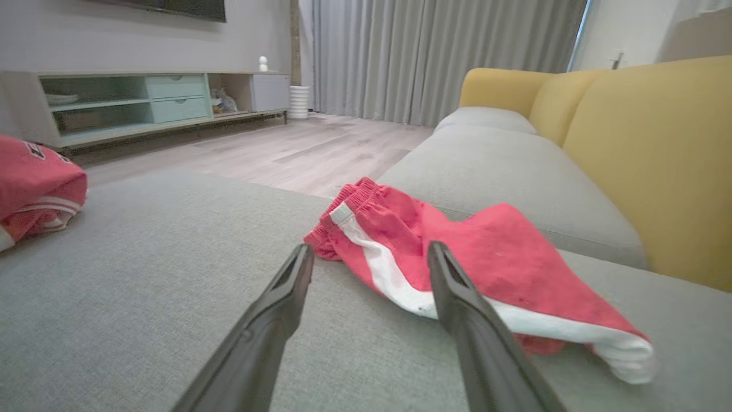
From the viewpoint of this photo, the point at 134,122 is 73 inches away.
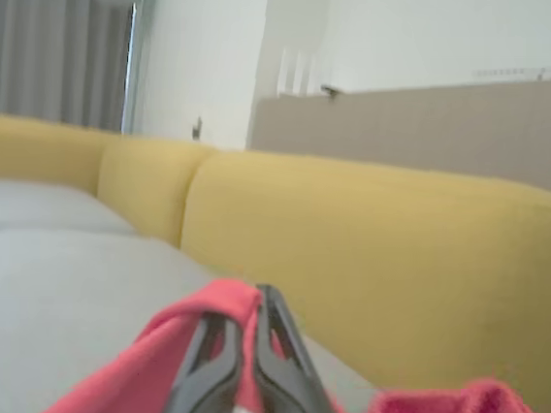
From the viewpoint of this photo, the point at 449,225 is 29 inches away.
